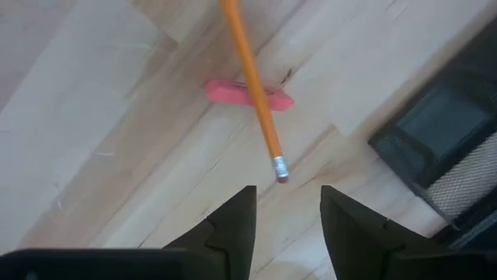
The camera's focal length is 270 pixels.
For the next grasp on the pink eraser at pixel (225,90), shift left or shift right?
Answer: left
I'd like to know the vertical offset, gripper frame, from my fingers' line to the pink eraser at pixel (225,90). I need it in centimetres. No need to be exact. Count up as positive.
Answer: 4
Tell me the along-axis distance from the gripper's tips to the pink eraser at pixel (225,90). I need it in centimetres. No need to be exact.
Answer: 5
